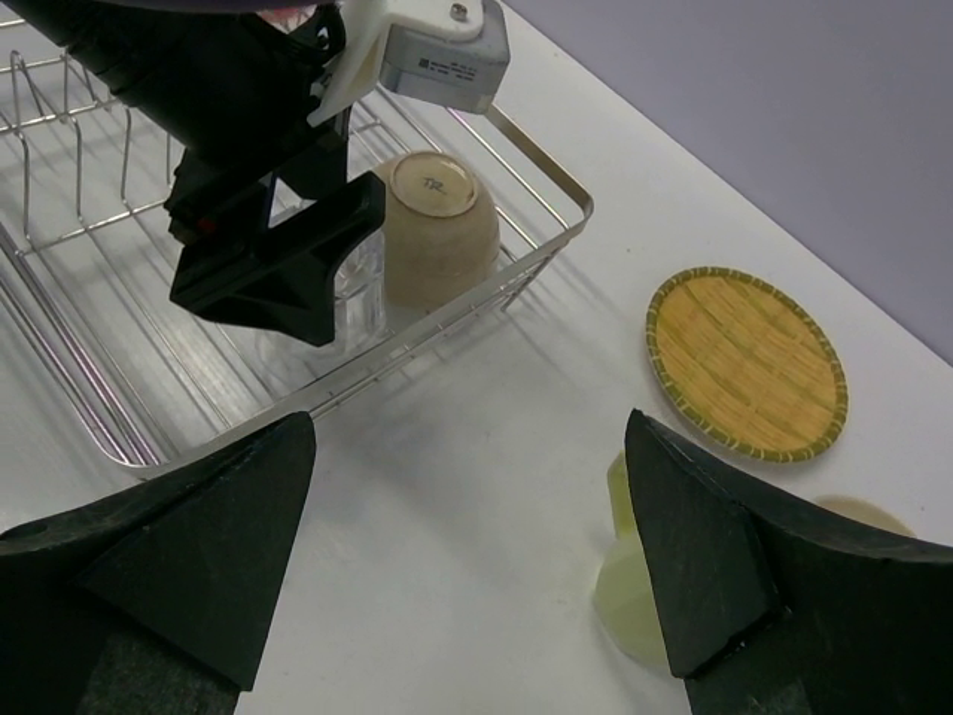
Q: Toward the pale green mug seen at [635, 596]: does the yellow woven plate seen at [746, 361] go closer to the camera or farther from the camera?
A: closer
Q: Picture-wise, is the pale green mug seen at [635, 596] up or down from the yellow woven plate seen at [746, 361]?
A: down
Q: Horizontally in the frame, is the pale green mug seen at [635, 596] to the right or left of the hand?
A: right
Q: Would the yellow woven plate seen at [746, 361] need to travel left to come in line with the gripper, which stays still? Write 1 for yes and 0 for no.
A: 1
